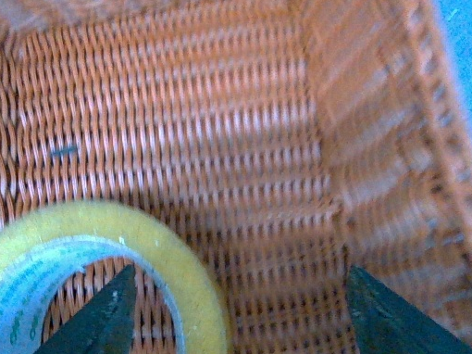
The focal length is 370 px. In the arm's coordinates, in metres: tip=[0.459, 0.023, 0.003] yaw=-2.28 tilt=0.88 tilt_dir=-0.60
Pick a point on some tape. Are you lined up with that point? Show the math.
Tape: pixel (185, 298)
Where the gripper would land if lowered straight down: (241, 296)
Offset right in the picture ≈ -0.017 m
Offset up in the picture ≈ -0.005 m
Picture right, in the arm's axes = (cos(yaw), sin(yaw)) = (cos(-2.28), sin(-2.28)) = (-0.651, -0.759)
Picture up, in the arm's axes = (-sin(yaw), cos(yaw)) = (0.759, -0.651)
Move = offset right · picture right + offset up · picture up = -0.017 · (-0.651, -0.759) + (-0.005) · (0.759, -0.651) = (0.007, 0.016) m
Target = tip + move = (0.459, 0.023) + (0.007, 0.016) = (0.466, 0.039) m
Length of the move = √(0.007² + 0.016²) = 0.017 m
Lined up (within 0.02 m)? 0.017 < 0.02, so yes
